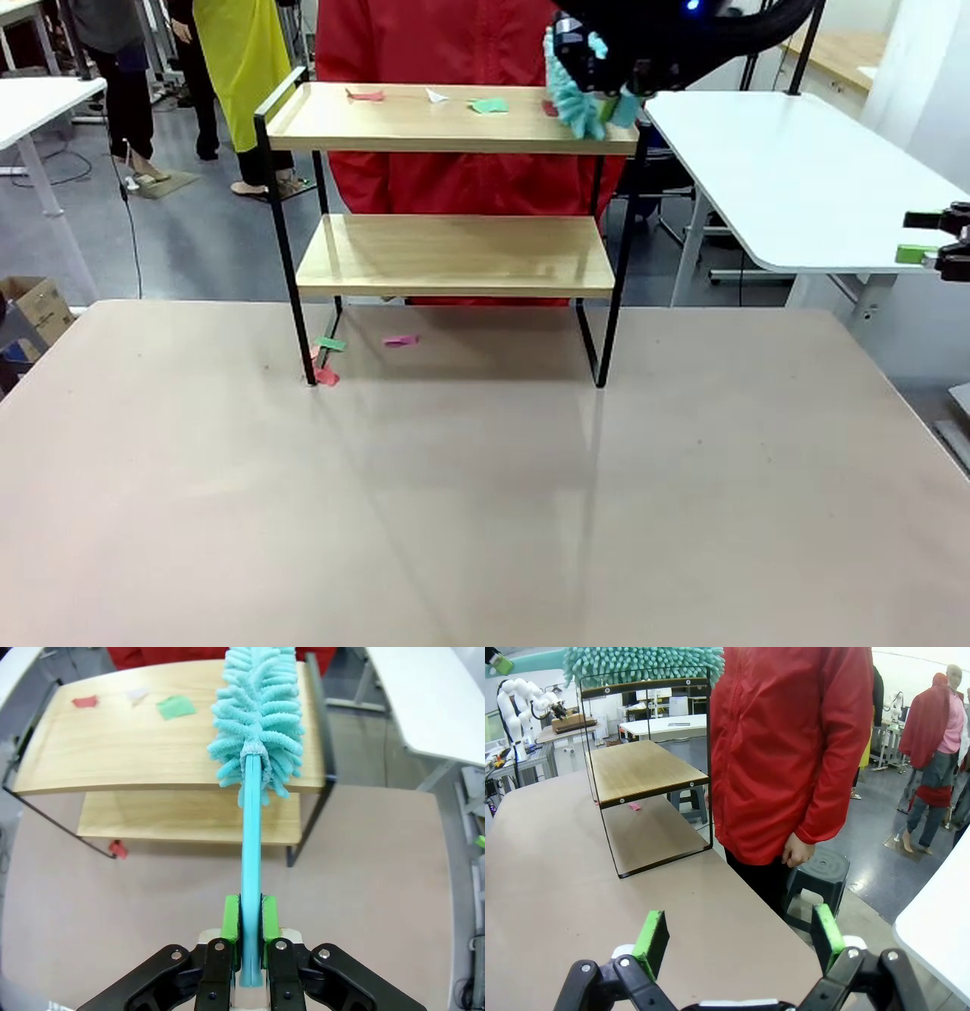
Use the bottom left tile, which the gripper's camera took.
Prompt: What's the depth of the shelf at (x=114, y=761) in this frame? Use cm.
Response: approximately 27.1 cm

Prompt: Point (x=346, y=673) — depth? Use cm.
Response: approximately 199.9 cm

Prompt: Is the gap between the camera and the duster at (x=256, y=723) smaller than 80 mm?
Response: no

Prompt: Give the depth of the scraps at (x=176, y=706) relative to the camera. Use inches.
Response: approximately 11.4 in

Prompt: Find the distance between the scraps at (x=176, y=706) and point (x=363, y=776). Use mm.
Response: approximately 1568 mm

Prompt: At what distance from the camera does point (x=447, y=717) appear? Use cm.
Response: approximately 72.4 cm

